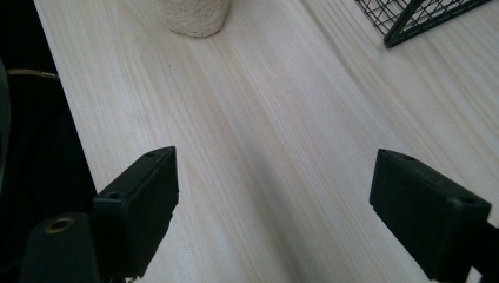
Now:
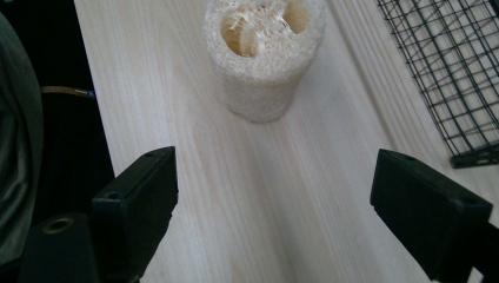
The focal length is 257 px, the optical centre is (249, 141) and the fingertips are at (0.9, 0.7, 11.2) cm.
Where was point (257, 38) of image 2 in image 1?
out of view
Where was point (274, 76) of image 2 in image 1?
out of view
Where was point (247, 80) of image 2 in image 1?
out of view
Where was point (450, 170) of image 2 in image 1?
[386, 53]
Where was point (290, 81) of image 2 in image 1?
out of view
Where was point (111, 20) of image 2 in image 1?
out of view
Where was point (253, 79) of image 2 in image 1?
out of view
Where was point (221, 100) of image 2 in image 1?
[164, 22]
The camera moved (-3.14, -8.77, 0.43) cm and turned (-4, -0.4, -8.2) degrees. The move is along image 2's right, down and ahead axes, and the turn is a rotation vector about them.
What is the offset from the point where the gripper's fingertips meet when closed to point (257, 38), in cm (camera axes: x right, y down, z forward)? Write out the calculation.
In image 1: out of view, so can't triangulate
Depth ~ 12.7 cm
Right of the camera = (x - centre x) * depth / focal length = (257 - 249) * 12.7 / 257 = 0.4 cm
Down from the camera = (y - centre y) * depth / focal length = (38 - 141) * 12.7 / 257 = -5.1 cm
From the fingertips = (right, down, depth) - fingertips = (0.4, -5.1, 12.7) - (0.9, 0.7, 11.2) = (-0.5, -5.8, 1.5) cm
If I closed now, would that point be between the fingertips? no
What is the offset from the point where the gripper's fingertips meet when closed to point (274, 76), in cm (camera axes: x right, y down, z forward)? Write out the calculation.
In image 1: out of view, so can't triangulate
Depth ~ 12.6 cm
Right of the camera = (x - centre x) * depth / focal length = (274 - 249) * 12.6 / 257 = 1.2 cm
Down from the camera = (y - centre y) * depth / focal length = (76 - 141) * 12.6 / 257 = -3.2 cm
From the fingertips = (right, down, depth) - fingertips = (1.2, -3.2, 12.6) - (0.9, 0.7, 11.2) = (0.3, -3.9, 1.4) cm
If I closed now, would that point be between the fingertips? no
